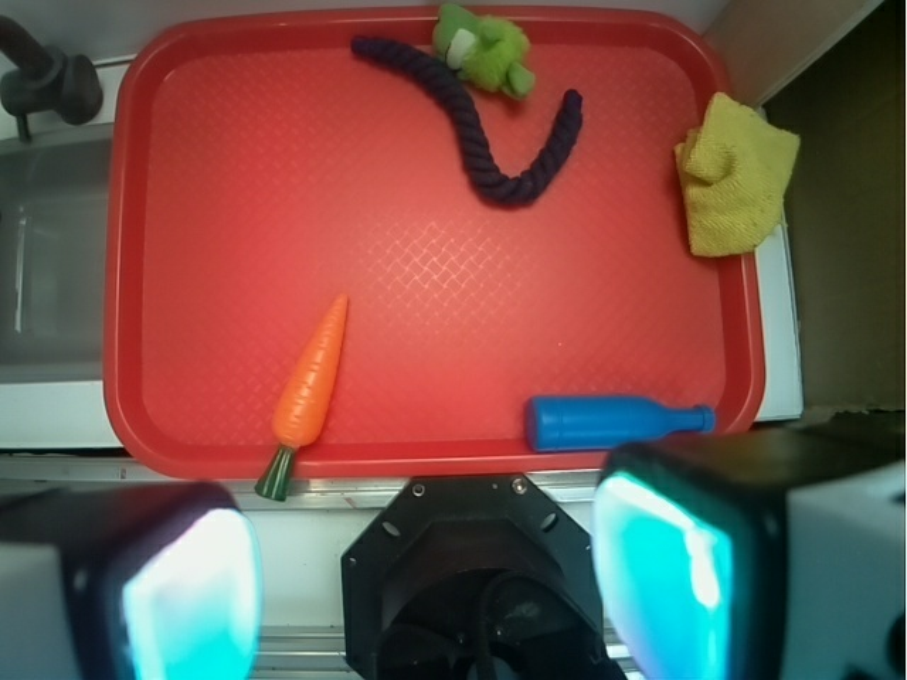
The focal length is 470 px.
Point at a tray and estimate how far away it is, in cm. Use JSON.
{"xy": [170, 186], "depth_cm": 29.4}
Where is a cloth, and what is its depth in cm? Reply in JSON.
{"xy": [736, 176], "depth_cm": 25.0}
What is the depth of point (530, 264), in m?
0.292
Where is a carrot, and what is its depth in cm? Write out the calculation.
Location: (312, 378)
Opposite edges: (267, 497), (347, 297)
Apparent size = √((347 - 267)² + (497 - 297)²) = 215 px
Physical size ≈ 12.4 cm
Depth = focal length · physical size / apparent size = 470 · 12.4 / 215 = 27.1 cm
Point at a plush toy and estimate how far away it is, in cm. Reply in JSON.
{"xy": [485, 53], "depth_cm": 27.8}
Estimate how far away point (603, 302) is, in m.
0.291
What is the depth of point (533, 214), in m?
0.295
